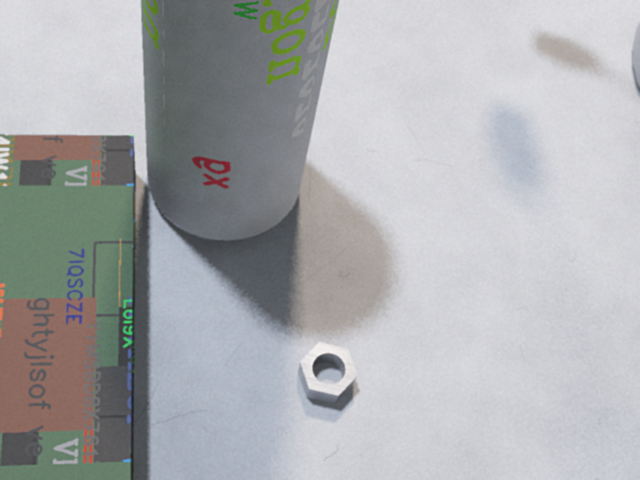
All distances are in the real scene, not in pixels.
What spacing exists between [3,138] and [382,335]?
138 mm

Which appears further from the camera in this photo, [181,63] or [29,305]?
[29,305]

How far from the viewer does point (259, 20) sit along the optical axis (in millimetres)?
259

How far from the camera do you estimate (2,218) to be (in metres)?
0.33

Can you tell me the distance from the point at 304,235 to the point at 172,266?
0.05 meters

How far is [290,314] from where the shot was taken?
354 mm

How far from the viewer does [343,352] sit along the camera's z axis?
341mm

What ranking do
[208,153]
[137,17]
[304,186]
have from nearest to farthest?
1. [208,153]
2. [304,186]
3. [137,17]

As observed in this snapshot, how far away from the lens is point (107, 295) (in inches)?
12.69

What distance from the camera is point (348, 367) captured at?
0.34 m

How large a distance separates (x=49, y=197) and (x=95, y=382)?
63 mm

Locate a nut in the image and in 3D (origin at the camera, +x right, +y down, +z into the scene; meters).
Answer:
[331, 357], at (0.004, 0.038, 0.343)

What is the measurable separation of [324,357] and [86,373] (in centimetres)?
7.6

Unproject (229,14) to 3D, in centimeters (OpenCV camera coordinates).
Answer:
(-2.2, -5.4, 25.7)

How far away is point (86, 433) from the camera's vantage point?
11.90 inches

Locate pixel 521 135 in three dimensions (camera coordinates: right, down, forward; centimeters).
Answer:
(7.5, -3.9, 39.9)

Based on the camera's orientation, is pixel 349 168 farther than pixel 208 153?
Yes

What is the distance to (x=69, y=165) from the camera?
342 millimetres
